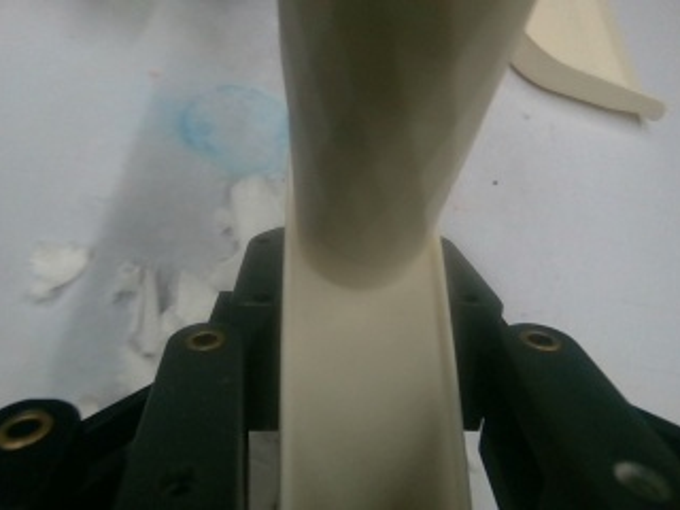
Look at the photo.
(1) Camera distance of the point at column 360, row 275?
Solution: Its depth is about 8.5 centimetres.
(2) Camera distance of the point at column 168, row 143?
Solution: Its depth is about 16.6 centimetres.
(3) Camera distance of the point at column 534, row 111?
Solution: Its depth is about 25.2 centimetres.
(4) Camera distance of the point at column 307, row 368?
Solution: Its depth is about 7.5 centimetres.
